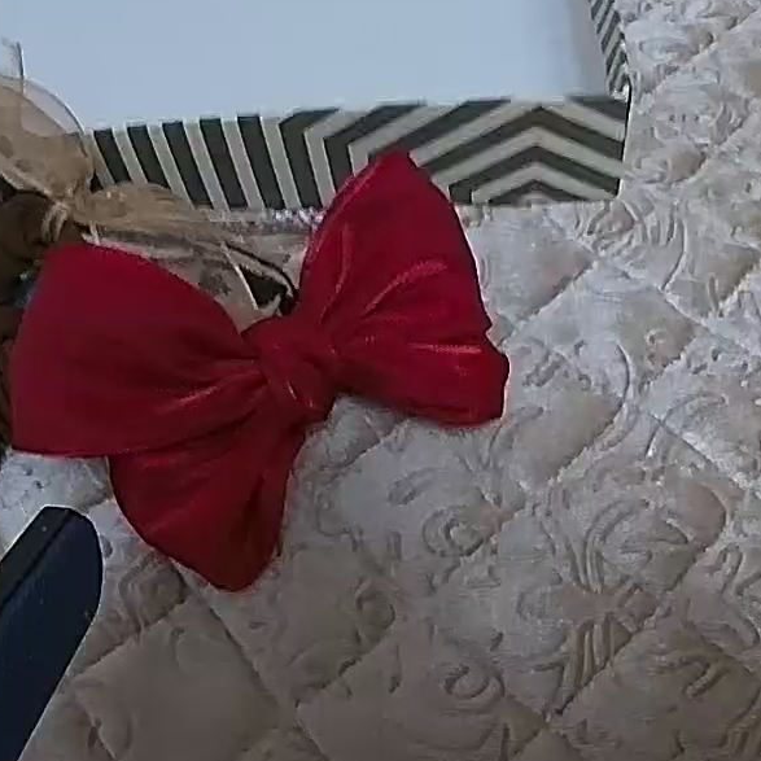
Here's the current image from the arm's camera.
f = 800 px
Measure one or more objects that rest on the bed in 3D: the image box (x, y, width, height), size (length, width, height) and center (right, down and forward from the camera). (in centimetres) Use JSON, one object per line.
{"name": "red velvet bow", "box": [6, 153, 502, 437], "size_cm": [10.6, 6.6, 4.0], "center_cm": [-2.5, 0.1, 16.4]}

